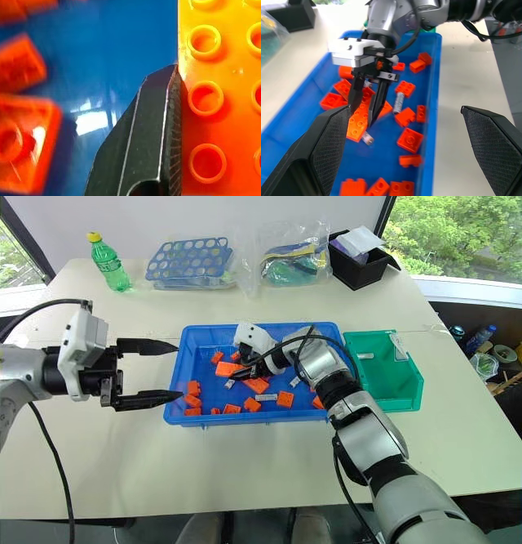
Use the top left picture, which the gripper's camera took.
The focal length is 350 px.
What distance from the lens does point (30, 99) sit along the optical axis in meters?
0.167

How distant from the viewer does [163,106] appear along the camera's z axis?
0.245 feet

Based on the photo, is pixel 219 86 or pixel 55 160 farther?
pixel 55 160

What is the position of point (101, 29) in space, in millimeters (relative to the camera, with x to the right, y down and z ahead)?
(-14, -34, 174)

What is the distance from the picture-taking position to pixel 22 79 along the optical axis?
6.66 inches

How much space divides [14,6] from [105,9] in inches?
1.79

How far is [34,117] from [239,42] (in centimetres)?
9.4

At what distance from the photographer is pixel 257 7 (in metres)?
0.097

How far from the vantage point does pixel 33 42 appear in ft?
0.587

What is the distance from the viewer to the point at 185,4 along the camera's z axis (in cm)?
10.2

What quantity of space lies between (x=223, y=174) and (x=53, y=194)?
0.085 metres

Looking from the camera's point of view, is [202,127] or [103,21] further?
[103,21]

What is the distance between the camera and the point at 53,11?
7.20 inches

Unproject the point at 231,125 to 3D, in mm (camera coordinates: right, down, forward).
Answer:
(26, 7, 90)

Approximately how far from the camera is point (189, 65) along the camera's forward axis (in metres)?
0.096

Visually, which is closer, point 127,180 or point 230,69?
point 127,180

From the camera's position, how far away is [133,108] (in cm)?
7.6

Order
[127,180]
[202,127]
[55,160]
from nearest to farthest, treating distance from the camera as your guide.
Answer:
[127,180] < [202,127] < [55,160]

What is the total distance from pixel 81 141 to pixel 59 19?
2.55 inches

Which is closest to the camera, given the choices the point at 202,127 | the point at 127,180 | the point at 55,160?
the point at 127,180

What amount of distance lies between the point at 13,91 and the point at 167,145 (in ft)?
0.395

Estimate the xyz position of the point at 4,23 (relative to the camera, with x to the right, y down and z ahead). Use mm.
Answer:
(-64, -39, 187)

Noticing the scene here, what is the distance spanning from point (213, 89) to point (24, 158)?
0.089 meters
